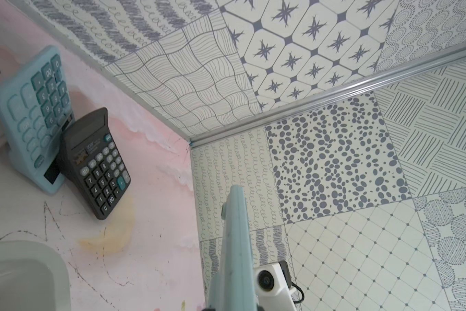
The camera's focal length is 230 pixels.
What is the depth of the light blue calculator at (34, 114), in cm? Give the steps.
Real span ~ 15.2 cm
Edges: (23, 66), (54, 192)
Span in pixels = sqrt((54 - 23)**2 + (192 - 66)**2) = 130 px
Distance from the camera = focal length * real span / span in pixels = 230 * 15.2 / 130 = 26.9 cm
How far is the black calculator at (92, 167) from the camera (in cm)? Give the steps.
Real span ~ 14.4 cm
Edges: (76, 120), (108, 214)
Span in pixels = sqrt((108 - 76)**2 + (214 - 120)**2) = 99 px
Distance from the camera = focal length * real span / span in pixels = 230 * 14.4 / 99 = 33.5 cm
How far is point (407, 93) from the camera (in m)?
0.664
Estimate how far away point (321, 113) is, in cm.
73.9
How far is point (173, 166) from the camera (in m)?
0.663
